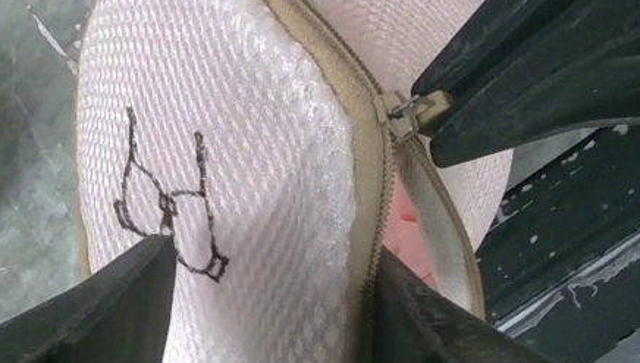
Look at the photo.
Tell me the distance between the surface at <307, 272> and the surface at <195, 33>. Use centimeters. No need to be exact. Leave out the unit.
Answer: 6
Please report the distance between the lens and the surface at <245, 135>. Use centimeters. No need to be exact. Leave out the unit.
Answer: 13
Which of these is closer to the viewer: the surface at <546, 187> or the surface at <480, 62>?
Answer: surface at <480, 62>
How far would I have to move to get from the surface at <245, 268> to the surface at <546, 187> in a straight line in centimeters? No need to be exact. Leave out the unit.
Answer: 25
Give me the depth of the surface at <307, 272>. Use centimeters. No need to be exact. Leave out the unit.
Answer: 12
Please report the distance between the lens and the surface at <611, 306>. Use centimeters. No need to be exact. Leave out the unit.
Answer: 36
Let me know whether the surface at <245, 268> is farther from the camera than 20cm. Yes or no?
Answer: No
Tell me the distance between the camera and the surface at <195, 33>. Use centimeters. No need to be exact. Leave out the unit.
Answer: 14
